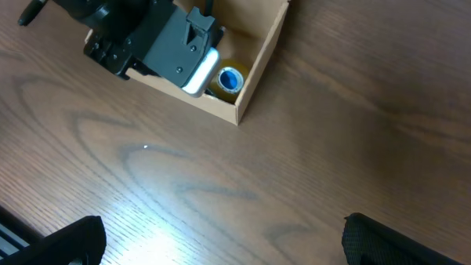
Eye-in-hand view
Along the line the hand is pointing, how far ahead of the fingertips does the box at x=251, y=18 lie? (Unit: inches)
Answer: 11.7 in
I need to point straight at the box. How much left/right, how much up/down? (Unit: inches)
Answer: right: 1.5 in, then up: 3.1 in
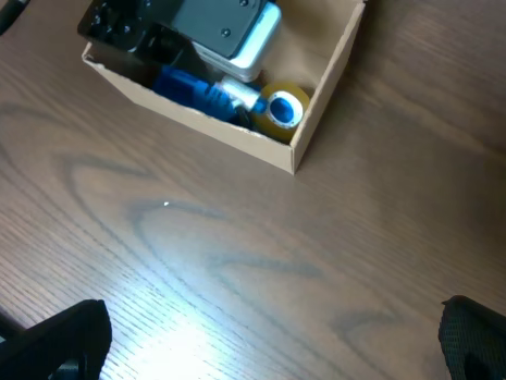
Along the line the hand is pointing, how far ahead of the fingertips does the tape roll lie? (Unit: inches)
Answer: 10.3 in
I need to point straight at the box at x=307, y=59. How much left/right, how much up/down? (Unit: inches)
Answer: right: 1.4 in, then up: 1.8 in
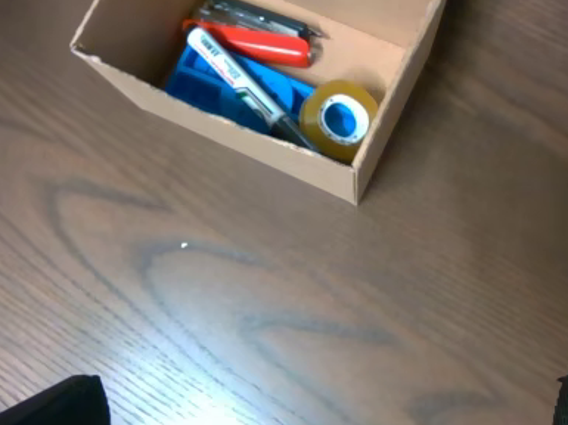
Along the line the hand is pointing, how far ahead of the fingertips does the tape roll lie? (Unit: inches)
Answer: 10.7 in
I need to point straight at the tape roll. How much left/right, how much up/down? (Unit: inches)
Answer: right: 0.3 in, then up: 0.4 in
